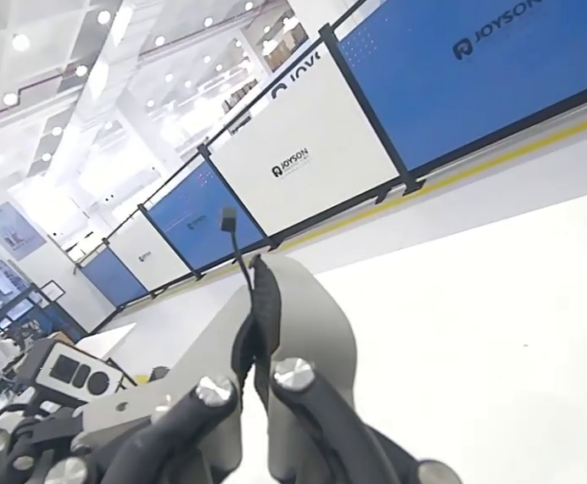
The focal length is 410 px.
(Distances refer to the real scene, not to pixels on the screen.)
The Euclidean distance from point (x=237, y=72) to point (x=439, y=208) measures 229 inches.
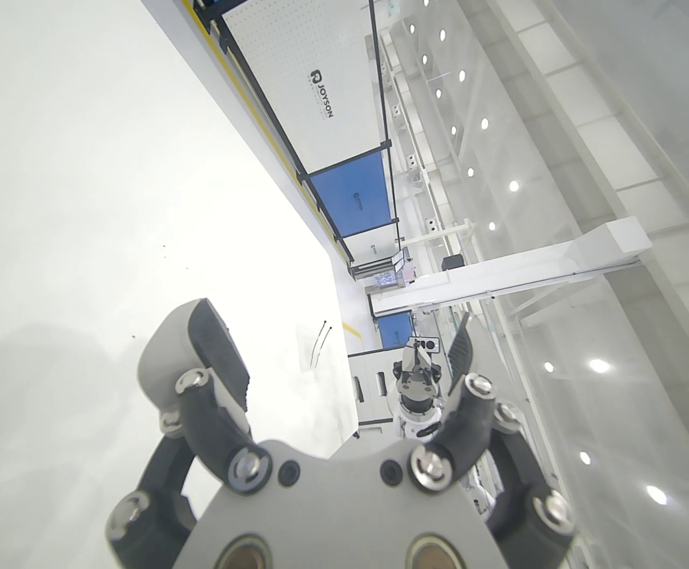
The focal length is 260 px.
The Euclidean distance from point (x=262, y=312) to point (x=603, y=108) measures 156 inches.
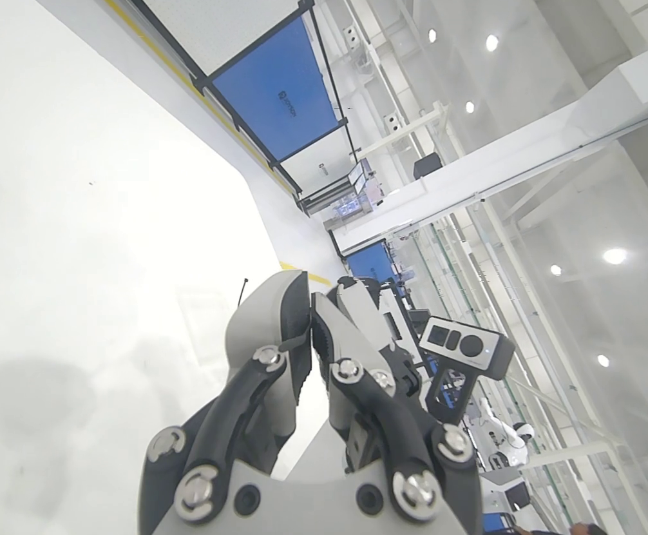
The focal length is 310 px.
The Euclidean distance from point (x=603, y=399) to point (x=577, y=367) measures 17 inches.
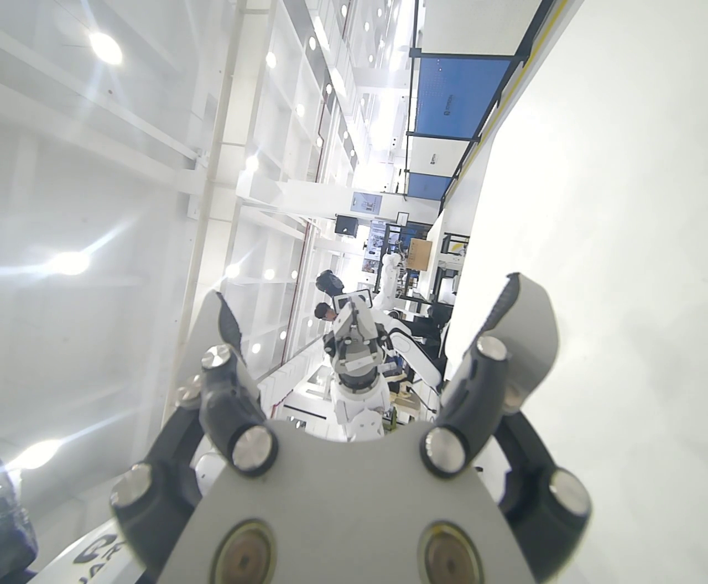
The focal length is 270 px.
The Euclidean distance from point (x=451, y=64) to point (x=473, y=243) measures 100 inches.
